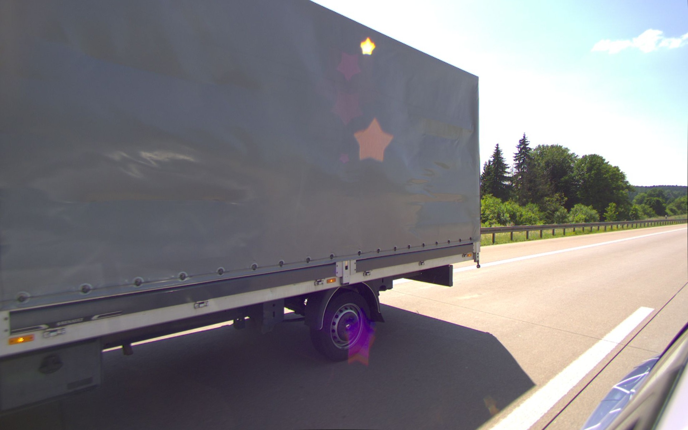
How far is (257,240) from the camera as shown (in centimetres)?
267

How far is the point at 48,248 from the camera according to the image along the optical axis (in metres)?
2.02

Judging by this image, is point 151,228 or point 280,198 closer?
point 151,228

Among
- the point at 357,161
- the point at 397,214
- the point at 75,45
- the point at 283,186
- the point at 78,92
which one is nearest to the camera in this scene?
the point at 75,45

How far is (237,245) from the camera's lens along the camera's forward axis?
8.35 feet

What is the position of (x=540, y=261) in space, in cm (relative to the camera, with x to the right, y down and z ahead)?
(602, 145, 1063)

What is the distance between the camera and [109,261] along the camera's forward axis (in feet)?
7.20

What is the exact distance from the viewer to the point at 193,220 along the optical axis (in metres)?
2.32

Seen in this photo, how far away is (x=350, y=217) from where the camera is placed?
3244 millimetres

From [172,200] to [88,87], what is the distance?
0.81 m

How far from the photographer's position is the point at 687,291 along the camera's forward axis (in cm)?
668

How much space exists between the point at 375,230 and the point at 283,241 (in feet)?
3.36

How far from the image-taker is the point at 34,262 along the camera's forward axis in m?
1.97

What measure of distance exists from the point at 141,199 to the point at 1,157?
699 millimetres

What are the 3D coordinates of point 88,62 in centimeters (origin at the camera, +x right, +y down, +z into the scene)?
(-148, -84, 210)

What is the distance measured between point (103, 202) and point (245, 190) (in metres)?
0.88

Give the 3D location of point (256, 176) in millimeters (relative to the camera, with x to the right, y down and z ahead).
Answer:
(-612, -246, 2611)

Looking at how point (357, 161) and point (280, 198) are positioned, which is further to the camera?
point (357, 161)

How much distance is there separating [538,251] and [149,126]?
1413cm

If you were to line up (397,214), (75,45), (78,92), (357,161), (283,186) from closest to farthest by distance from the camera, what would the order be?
(75,45) → (78,92) → (283,186) → (357,161) → (397,214)

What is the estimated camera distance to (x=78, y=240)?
2.10m

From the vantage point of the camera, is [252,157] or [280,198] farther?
[280,198]

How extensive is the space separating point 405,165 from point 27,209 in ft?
9.96
